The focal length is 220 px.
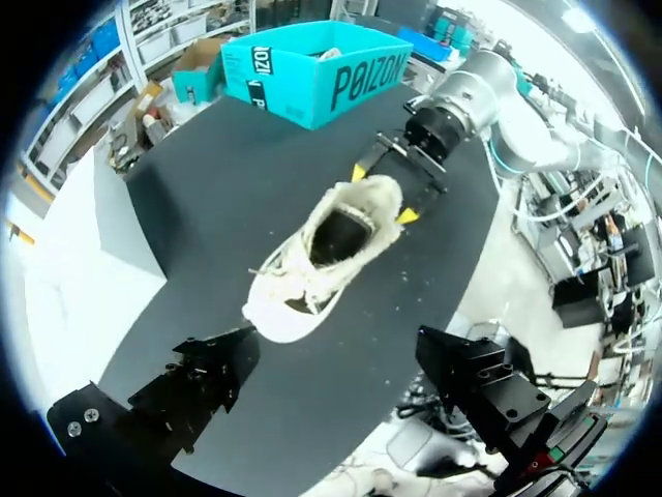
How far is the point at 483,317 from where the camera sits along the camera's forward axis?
1137mm

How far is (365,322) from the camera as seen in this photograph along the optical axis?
11.02 inches

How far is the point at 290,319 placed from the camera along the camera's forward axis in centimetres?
22.0

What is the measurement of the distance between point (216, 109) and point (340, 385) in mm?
579

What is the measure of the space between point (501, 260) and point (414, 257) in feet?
4.84

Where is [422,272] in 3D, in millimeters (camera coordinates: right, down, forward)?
(130, 28, 318)

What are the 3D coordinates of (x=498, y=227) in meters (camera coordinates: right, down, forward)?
(1.278, -0.218, 1.391)

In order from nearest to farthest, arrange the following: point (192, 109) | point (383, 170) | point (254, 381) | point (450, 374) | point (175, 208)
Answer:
point (450, 374) < point (254, 381) < point (175, 208) < point (383, 170) < point (192, 109)

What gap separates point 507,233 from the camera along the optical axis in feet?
4.60

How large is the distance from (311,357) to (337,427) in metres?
0.11

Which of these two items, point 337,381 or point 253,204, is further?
point 253,204

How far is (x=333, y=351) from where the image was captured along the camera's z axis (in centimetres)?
26.2

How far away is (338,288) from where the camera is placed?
235mm

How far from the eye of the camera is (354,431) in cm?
23.1

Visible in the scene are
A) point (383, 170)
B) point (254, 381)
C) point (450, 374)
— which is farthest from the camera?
point (383, 170)

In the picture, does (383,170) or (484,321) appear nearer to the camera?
(383,170)

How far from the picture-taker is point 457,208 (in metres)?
0.38

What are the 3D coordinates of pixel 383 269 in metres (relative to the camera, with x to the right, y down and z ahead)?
(0.065, 0.021, 0.307)

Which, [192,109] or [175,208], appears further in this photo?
[192,109]

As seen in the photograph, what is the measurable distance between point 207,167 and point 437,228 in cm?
41.2

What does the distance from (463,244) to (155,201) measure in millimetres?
555

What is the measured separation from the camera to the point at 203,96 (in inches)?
41.30

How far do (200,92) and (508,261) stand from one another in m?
2.62
